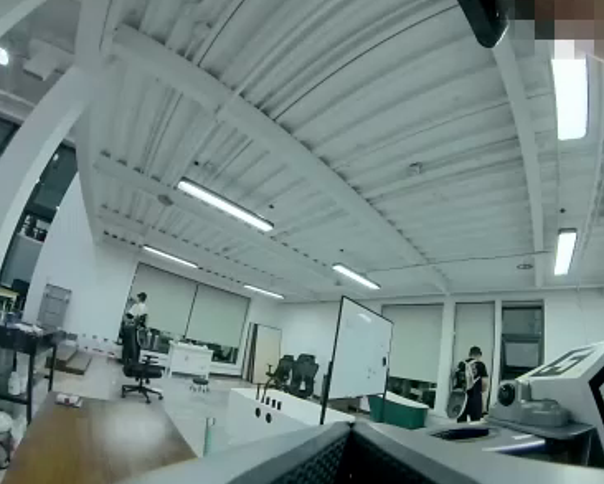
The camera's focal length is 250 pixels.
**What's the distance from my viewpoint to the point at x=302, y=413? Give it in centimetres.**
201.1 cm

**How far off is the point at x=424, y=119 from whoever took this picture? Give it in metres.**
1.710 m

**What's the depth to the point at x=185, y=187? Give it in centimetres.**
259.9 cm

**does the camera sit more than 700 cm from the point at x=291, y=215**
no

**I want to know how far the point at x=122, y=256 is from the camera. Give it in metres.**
5.262 m

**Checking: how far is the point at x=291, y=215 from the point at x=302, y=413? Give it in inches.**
97.7 in

